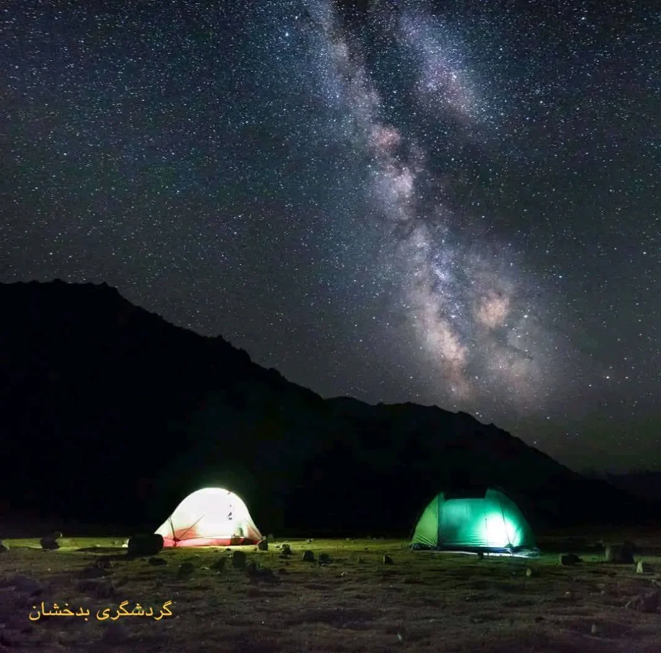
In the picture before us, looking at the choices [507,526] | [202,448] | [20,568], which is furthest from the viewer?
[202,448]

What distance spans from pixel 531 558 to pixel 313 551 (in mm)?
6685

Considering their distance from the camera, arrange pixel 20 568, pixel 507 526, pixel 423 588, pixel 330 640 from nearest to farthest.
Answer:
1. pixel 330 640
2. pixel 423 588
3. pixel 20 568
4. pixel 507 526

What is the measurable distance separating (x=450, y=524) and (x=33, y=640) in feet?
47.9

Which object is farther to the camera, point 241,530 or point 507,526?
point 241,530

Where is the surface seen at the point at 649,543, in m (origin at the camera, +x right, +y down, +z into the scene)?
(12.85, 8.74, 26.38)

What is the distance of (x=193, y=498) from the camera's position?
2309cm

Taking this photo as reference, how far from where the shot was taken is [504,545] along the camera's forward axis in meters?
19.3

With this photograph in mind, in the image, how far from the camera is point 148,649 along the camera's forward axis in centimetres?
707

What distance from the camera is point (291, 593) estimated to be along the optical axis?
11023mm

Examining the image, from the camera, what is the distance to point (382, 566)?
1582cm

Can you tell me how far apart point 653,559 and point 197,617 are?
47.2 ft

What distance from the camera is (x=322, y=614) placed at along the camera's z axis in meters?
9.06

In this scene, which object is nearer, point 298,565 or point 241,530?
point 298,565

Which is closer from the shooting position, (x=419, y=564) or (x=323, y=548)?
(x=419, y=564)

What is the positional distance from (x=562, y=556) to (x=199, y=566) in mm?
8923

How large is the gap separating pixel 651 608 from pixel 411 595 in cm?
361

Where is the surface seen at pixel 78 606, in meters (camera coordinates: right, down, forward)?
(-3.61, 4.01, 9.38)

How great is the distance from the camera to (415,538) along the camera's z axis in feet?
68.9

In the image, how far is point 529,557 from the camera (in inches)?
722

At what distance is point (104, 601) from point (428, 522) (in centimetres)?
1259

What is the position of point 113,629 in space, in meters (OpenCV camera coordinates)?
(-2.55, 3.56, 7.70)

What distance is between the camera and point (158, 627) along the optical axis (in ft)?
26.9
